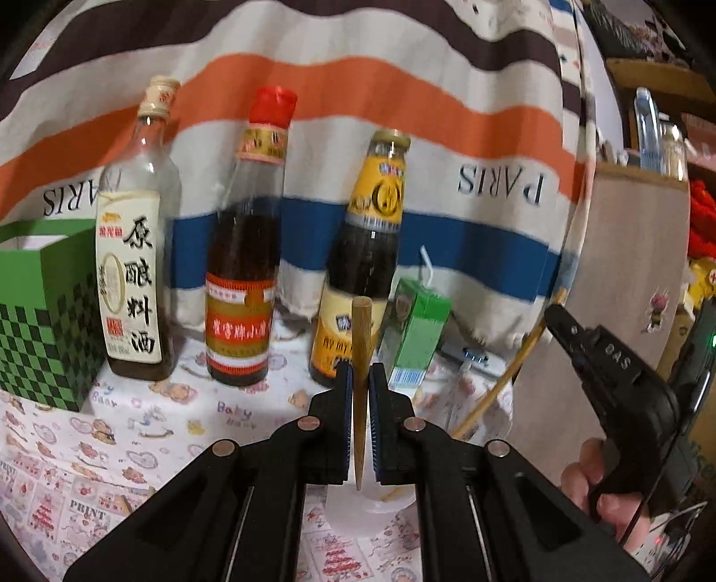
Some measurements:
Of the translucent white cup @ x=372, y=506 and the green drink carton @ x=416, y=336, the one nearer the lens is the translucent white cup.
The camera is separated from the point at x=426, y=281 by 31.1 cm.
The real-world distance between the green drink carton @ x=416, y=336 and the point at x=523, y=449 is approximately 27.8 cm.
Checking the point at x=264, y=475 against the point at x=523, y=449, the farther from the camera turns out to be the point at x=523, y=449.
The depth of the point at x=441, y=241 is 30.6 cm.
